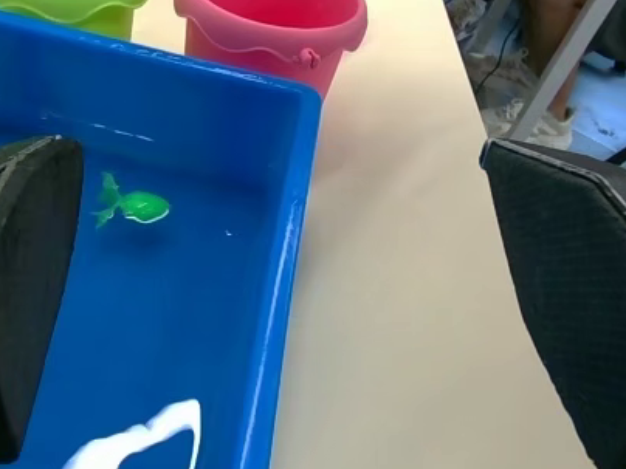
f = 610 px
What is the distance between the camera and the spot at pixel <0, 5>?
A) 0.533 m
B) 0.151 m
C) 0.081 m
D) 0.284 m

D

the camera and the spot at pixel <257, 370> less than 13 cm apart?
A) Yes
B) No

B

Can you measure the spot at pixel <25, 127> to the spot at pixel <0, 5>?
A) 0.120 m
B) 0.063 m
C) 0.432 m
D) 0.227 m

B

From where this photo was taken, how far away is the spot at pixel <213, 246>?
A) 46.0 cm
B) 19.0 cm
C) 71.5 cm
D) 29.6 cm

D

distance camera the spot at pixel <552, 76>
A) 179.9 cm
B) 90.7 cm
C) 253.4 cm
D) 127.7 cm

D

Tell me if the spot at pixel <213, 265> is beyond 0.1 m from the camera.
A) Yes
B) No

A

